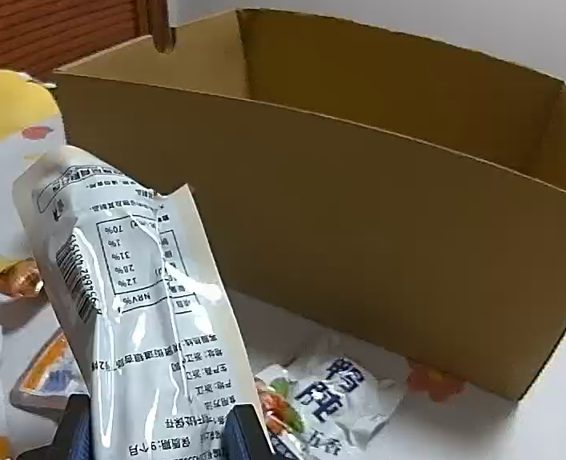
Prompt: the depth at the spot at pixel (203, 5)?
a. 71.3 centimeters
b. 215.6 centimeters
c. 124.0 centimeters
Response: b

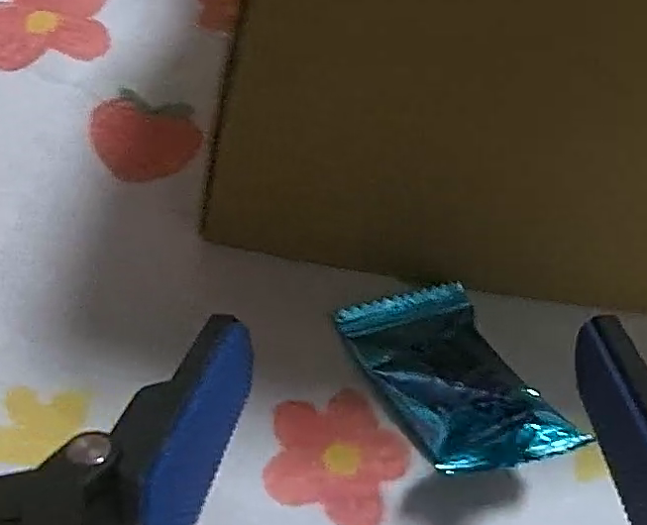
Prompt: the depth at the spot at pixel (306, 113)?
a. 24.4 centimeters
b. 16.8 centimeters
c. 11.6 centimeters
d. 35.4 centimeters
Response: c

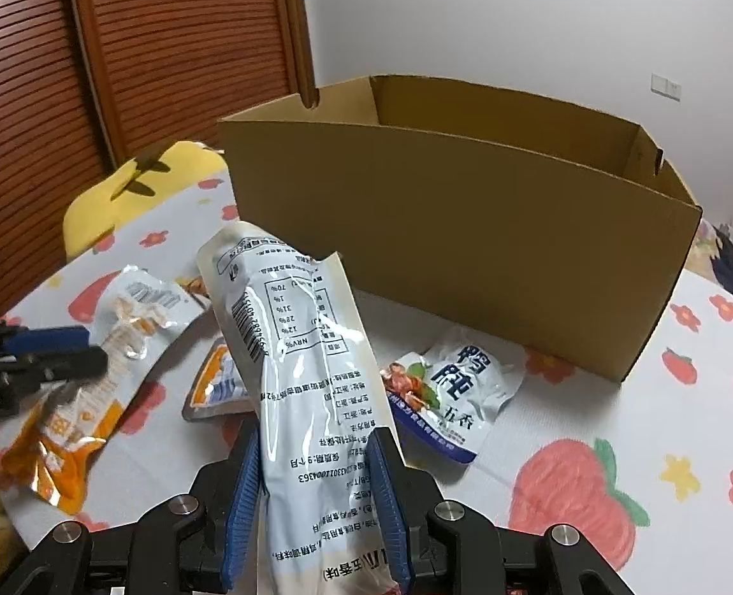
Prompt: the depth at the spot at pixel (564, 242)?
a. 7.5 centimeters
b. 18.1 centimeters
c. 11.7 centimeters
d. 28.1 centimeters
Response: b

